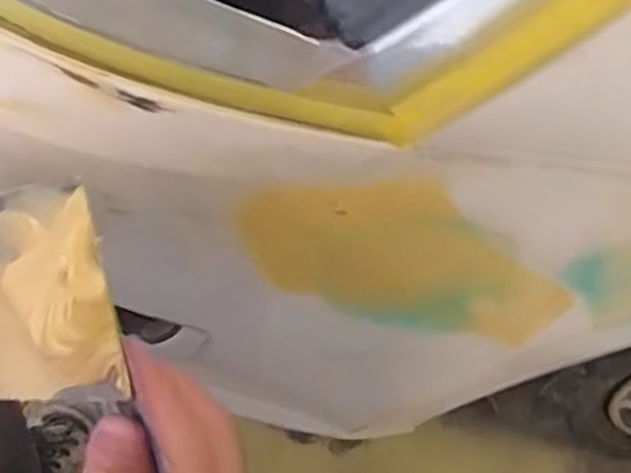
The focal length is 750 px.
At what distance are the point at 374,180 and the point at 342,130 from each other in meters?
0.03

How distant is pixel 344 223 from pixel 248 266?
2.68 inches

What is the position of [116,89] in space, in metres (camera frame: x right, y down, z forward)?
(-0.079, -0.058, 0.292)

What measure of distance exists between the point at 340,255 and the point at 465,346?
0.09 m

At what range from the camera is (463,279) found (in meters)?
0.34

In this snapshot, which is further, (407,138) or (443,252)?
(443,252)

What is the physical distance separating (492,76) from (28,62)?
18.4cm

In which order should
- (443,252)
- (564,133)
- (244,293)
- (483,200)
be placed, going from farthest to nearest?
(244,293) → (443,252) → (483,200) → (564,133)

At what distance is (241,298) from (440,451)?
20.04 inches

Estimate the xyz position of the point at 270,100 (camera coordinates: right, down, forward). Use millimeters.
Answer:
(-17, -52, 282)

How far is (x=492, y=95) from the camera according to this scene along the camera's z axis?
0.847 ft

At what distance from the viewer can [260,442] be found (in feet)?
2.69

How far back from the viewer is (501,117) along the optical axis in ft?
0.87

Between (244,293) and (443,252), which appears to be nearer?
(443,252)

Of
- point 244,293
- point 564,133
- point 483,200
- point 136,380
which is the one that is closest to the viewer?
point 136,380

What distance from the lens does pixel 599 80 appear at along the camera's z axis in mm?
250

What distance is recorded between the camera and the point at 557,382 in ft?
1.95

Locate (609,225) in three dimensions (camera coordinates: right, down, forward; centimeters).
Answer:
(11.6, -0.4, 30.2)

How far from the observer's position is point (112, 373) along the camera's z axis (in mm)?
230

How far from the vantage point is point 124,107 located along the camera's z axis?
11.68 inches

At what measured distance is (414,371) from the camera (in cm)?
43.6

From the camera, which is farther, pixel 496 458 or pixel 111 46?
pixel 496 458

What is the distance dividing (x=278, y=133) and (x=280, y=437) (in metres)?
0.60
